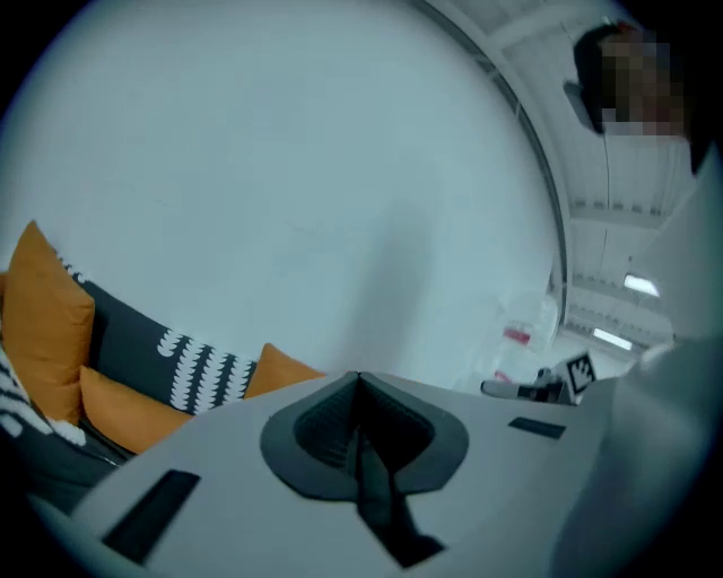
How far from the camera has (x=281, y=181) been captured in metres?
0.355

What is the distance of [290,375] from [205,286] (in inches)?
11.78

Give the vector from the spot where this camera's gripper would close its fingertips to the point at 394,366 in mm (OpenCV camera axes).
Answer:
(128, 245, 507)

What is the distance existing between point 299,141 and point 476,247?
76.7 centimetres

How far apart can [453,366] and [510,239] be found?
792 mm

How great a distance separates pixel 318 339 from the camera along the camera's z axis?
478 mm

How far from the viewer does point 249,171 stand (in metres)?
0.316

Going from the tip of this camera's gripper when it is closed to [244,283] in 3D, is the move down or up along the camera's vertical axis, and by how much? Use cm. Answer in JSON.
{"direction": "up", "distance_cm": 6.6}

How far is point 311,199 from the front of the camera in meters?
0.392

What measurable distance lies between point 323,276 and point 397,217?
282 mm

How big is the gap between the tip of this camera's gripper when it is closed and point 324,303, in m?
0.370

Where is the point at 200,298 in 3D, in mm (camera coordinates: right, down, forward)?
(-391, 24, 331)

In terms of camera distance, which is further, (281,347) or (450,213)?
(450,213)

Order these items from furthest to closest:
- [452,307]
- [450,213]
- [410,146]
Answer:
[452,307], [450,213], [410,146]

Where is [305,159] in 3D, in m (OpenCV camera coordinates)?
(-0.136, -0.327, 0.360)

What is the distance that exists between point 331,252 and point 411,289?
0.981 ft

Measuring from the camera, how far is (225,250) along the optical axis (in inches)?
13.33

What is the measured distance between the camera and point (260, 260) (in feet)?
1.244

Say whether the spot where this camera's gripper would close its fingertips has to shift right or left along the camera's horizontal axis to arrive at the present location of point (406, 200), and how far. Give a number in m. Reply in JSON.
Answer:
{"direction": "right", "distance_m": 0.138}

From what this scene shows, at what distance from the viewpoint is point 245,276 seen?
1.219ft

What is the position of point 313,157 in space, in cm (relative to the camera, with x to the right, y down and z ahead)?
(-11.7, -33.7, 36.5)

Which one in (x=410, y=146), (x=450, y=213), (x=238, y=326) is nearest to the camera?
(x=238, y=326)

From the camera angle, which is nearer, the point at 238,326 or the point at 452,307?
the point at 238,326

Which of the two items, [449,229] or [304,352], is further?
[449,229]

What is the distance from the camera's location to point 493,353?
2.463 feet

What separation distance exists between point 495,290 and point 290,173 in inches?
41.86

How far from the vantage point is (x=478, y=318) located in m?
0.783
